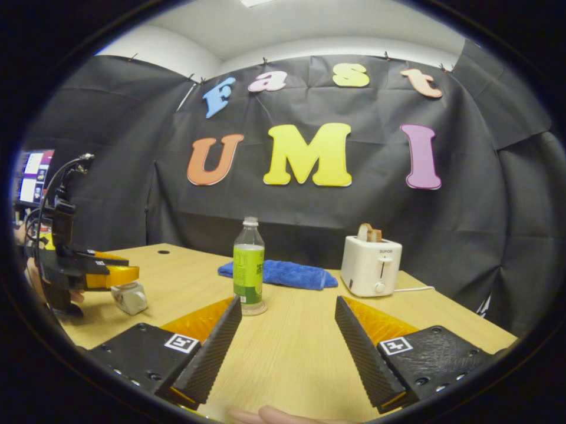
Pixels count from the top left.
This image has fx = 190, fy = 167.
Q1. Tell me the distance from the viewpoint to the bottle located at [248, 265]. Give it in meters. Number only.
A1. 0.342

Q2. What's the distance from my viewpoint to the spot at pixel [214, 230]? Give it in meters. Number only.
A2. 0.839

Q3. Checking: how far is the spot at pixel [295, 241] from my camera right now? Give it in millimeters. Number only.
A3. 719

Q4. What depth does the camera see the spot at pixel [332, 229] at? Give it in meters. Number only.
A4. 0.670

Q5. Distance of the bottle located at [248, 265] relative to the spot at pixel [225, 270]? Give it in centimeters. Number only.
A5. 25.1

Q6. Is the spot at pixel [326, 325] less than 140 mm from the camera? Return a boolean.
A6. false

